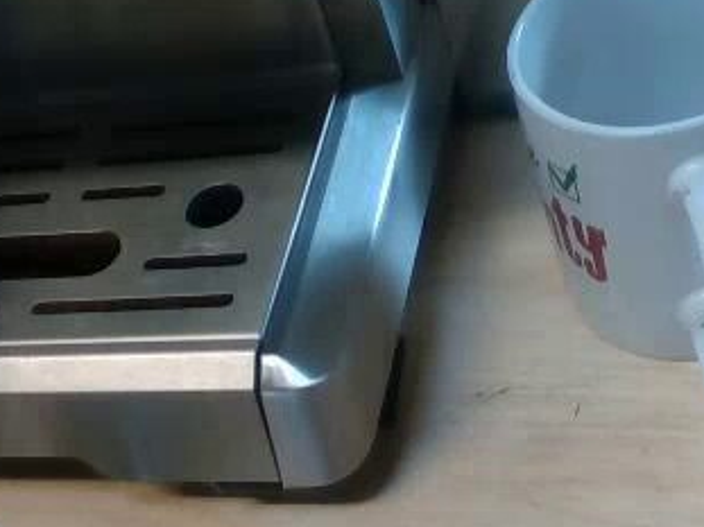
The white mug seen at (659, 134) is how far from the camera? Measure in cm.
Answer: Around 34.3 cm.
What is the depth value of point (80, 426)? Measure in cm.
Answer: Around 40.8 cm.
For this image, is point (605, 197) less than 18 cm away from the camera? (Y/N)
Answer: N.
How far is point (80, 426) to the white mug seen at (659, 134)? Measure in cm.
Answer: Around 18.7 cm.
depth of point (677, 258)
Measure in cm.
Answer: Around 37.5 cm.
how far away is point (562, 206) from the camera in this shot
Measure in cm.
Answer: Around 38.6 cm.
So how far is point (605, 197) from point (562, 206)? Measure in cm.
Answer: Around 2.1 cm.
